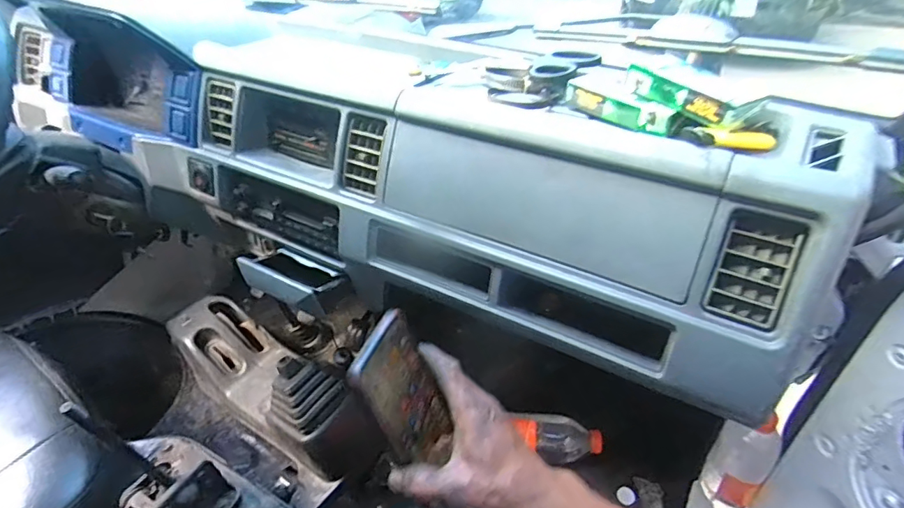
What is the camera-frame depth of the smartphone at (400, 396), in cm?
40.6
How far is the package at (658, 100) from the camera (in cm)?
43.8
